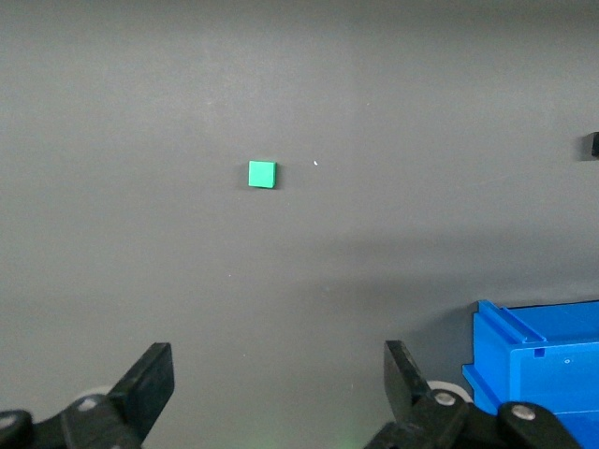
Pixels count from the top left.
- distance camera pixel (408,21)
A rough figure will do. Say it as you would aloud.
- fifty-one centimetres
- From this vantage point, how far off is pixel (119,339)? A rough figure will do. Say it as you would aloud.
- sixty-one centimetres
- Which is more close to camera, pixel (202,35) or pixel (238,364)?
- pixel (202,35)
- In terms of depth, which comes first from the camera: pixel (300,296) or pixel (101,422)?
- pixel (101,422)
- Tell me the distance from the camera to pixel (518,190). A rough figure will do. Say it as you would aloud.
- fifty-five centimetres
